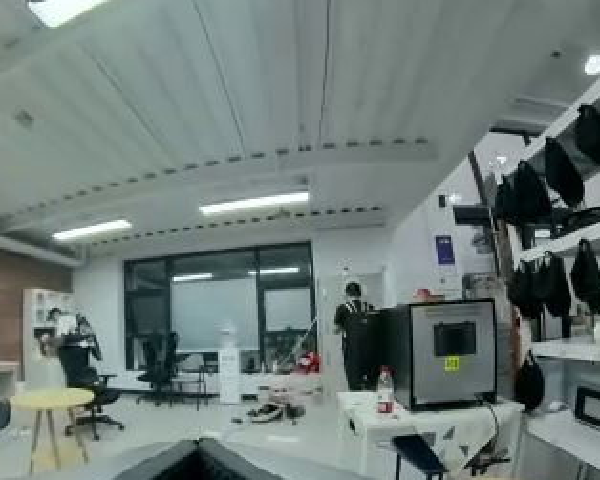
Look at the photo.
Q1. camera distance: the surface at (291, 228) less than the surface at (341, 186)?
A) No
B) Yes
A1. A

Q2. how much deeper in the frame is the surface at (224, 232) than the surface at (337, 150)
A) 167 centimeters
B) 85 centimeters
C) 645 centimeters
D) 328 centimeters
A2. A

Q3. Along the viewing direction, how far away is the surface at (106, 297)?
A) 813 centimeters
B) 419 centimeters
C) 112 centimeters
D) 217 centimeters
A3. B

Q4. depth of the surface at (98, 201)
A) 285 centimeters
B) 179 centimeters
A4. A

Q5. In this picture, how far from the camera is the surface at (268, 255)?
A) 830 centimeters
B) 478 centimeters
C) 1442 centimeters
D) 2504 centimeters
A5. B

